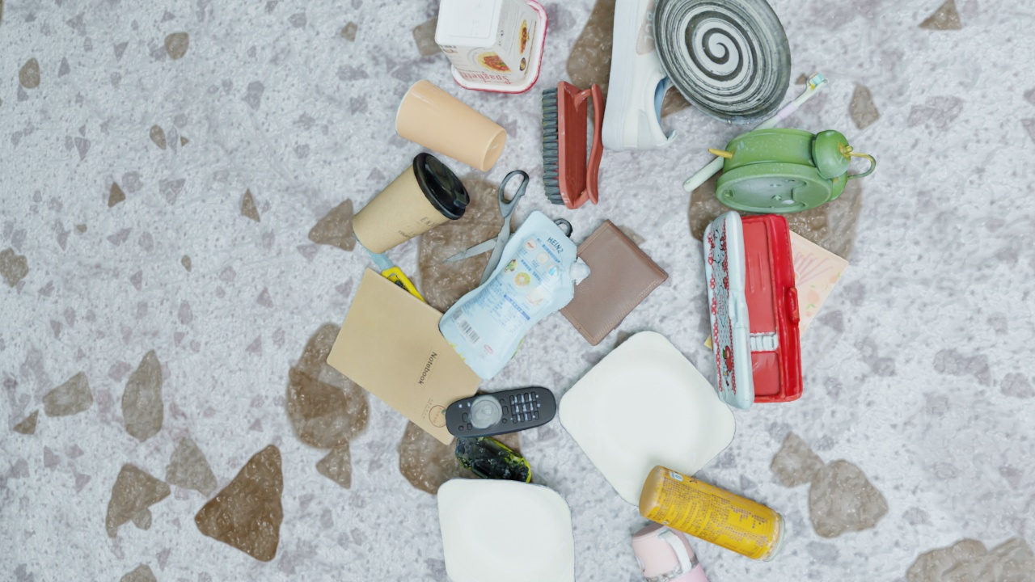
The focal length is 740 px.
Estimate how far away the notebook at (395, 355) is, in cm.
95.2
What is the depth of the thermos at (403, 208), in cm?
92.9
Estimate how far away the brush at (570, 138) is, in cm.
87.5
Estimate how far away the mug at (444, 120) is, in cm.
92.1
